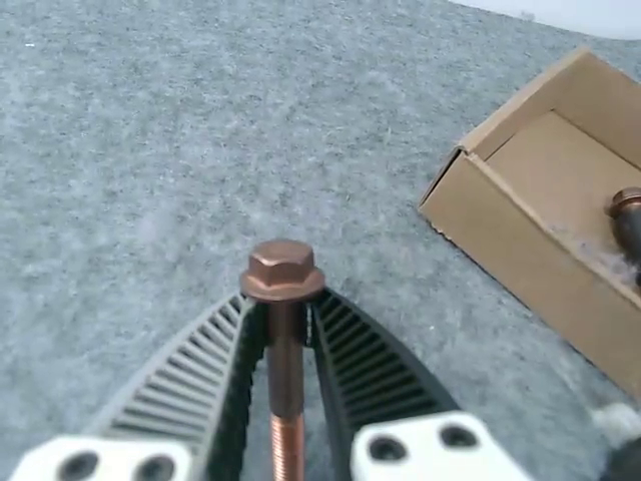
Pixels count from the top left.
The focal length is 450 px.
Give the depth of the copper-coloured bolt at (282, 272) relative to the camera.
Answer: ~11.4cm
Is point (580, 350) less than 33cm from the camera? Reply YES or NO.
Answer: YES
Assess if point (391, 288) is at a larger distance from the camera than point (321, 461). Reply YES or NO.
Answer: YES
i need the depth for point (195, 237)
Answer: ~16.9cm
Work out how far the copper-coloured bolt at (282, 272) is from point (195, 237).
Answer: ~6.7cm
Please report the distance between the lens and point (443, 180).
Answer: ~17.4cm
